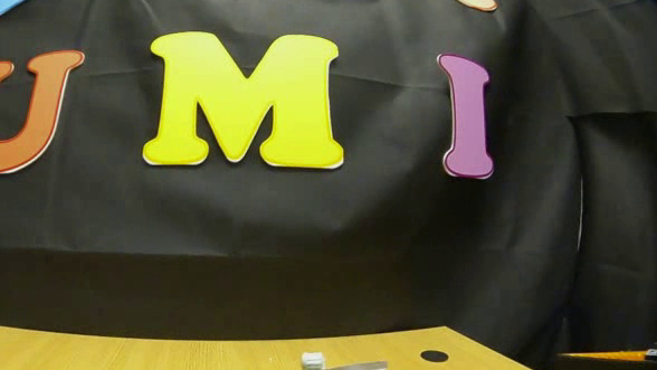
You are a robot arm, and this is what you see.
Input: So how far away from us is the point at x=129, y=300 in this picture? A rough figure will do.
Output: 49 centimetres, roughly.
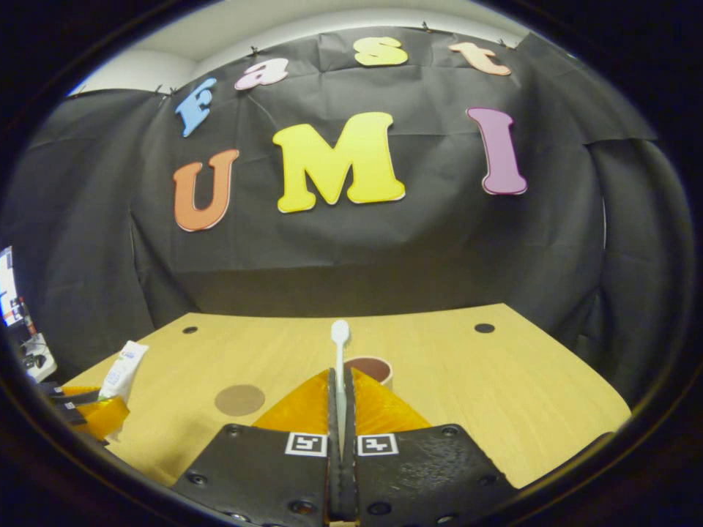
Input: So how far away from us is the point at x=485, y=301 in this picture? A rough figure will do.
Output: 61 centimetres, roughly.
